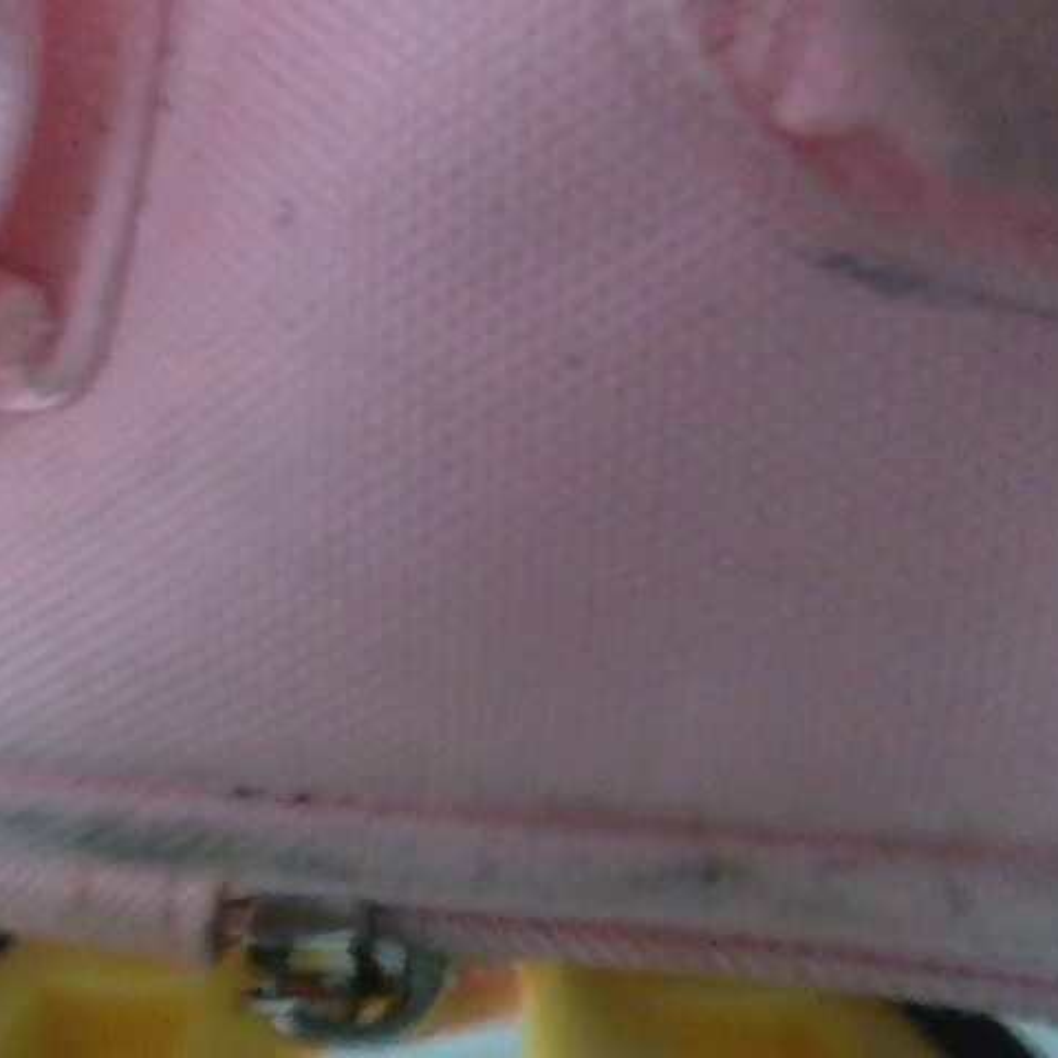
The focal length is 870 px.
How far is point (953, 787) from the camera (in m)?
0.062
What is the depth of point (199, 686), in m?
0.066
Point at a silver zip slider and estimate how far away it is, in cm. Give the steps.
Position in the image: (340, 986)
Opposite edges: (247, 967), (445, 980)
Span in the image = sqrt((445 - 247)^2 + (980 - 967)^2) = 198 px
Real span ≈ 1.5 cm
Depth = focal length * real span / span in the image = 870 * 1.5 / 198 = 6.6 cm
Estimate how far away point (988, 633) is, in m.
0.061
